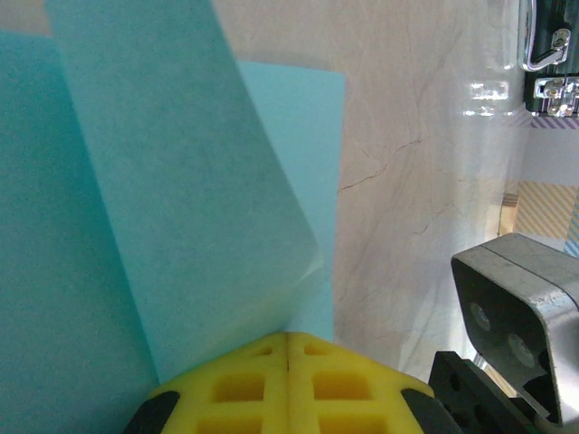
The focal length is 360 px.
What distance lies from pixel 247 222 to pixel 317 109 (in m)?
0.037

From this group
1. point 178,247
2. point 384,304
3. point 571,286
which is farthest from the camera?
point 384,304

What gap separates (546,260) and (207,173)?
9.7 cm

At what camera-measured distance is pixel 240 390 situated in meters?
0.073

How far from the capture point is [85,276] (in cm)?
5.4

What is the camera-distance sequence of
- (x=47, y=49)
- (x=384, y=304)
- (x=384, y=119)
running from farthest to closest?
(x=384, y=304) > (x=384, y=119) > (x=47, y=49)

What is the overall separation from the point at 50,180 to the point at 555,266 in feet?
0.389

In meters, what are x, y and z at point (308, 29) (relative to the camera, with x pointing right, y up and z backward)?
(0.006, 0.045, -0.084)

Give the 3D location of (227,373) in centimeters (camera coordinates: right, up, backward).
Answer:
(-1.1, -3.1, -7.1)

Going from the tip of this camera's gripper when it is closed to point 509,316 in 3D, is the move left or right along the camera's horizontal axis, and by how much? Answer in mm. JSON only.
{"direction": "right", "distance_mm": 62}

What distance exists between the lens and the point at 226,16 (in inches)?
2.56

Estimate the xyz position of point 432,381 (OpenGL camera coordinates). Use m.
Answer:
(0.067, -0.073, -0.158)

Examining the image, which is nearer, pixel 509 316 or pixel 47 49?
pixel 47 49

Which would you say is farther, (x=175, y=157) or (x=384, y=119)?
(x=384, y=119)

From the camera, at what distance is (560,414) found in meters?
0.094

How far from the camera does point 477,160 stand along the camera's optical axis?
26.4 cm

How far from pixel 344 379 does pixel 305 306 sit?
0.034 meters

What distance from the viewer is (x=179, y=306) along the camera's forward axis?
6.9cm

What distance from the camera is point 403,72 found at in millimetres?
131

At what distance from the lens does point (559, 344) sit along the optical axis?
0.283 ft

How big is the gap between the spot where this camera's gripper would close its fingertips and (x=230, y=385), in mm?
24

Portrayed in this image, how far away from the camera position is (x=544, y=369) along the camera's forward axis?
9.2cm

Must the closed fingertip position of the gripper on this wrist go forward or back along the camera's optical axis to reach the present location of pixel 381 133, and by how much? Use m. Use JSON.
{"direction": "forward", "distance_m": 0.033}

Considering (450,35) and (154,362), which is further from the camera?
(450,35)

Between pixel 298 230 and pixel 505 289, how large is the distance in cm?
5.9

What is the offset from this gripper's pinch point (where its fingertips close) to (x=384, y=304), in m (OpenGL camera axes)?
(0.045, -0.004, -0.069)

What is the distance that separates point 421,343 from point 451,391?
91mm
